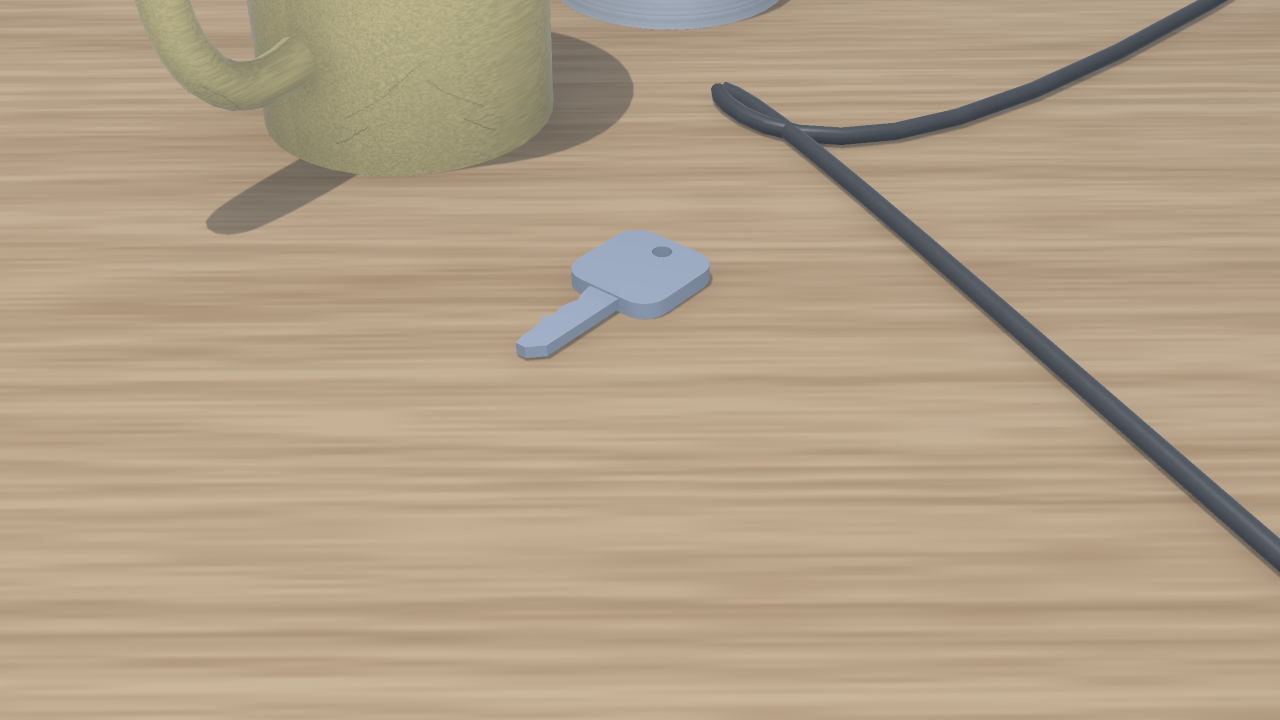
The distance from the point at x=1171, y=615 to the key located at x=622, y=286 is 118 millimetres.
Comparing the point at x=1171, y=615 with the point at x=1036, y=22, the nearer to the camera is the point at x=1171, y=615.
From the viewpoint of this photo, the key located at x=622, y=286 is 314 millimetres away.
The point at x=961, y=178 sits 354 millimetres from the camera.
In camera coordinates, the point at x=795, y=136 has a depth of 363 millimetres.
